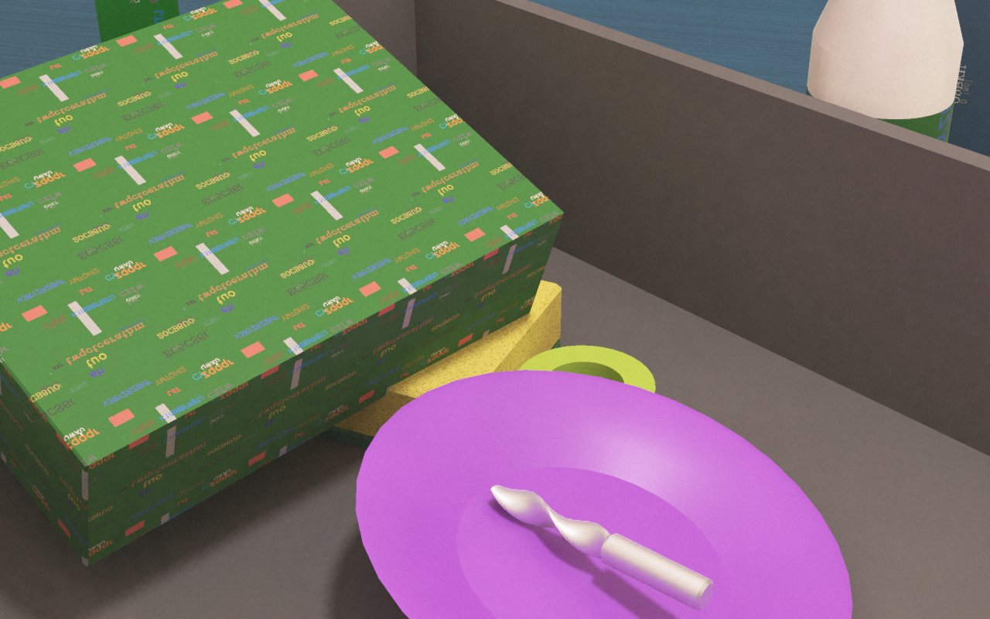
The spot at pixel (257, 50) vs the spot at pixel (520, 544): is the first one nearer the camera? Reply YES or NO.
=> NO
Give me the range from the camera to the spot at pixel (55, 500).
=> 49.0 cm
depth of the spot at pixel (874, 0)
=> 57.6 cm
Distance of the spot at pixel (575, 537) from the lens?
=> 49.7 cm
what is distance of the spot at pixel (127, 94) to the camera
=> 56.2 cm
Estimate the distance from the camera to the spot at pixel (1, 466).
=> 58.1 cm
